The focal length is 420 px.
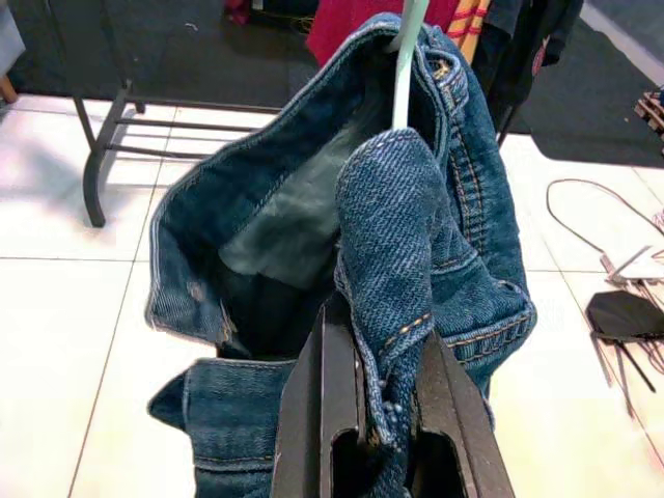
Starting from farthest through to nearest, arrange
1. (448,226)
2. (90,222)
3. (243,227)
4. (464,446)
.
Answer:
(90,222), (243,227), (448,226), (464,446)

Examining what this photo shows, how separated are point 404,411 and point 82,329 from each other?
1.03 m

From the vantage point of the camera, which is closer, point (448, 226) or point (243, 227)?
point (448, 226)

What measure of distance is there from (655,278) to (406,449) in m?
1.55

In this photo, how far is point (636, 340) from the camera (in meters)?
1.11

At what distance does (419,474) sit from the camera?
0.229 ft

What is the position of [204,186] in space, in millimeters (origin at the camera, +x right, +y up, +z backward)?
(-43, 20, -143)

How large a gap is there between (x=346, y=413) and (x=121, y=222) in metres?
1.18

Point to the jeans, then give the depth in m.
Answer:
(415,229), 0.077 m

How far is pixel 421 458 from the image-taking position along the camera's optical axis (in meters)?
0.07

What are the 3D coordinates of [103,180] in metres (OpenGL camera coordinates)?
(-0.651, 0.181, -1.191)

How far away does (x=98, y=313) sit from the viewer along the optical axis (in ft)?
3.08

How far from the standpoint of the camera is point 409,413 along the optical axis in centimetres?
6.8

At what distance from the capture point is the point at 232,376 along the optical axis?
126mm

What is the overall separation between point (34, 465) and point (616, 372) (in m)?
1.29

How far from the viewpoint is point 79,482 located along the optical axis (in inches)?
29.89

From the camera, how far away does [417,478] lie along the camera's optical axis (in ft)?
0.23

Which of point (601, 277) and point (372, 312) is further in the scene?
point (601, 277)
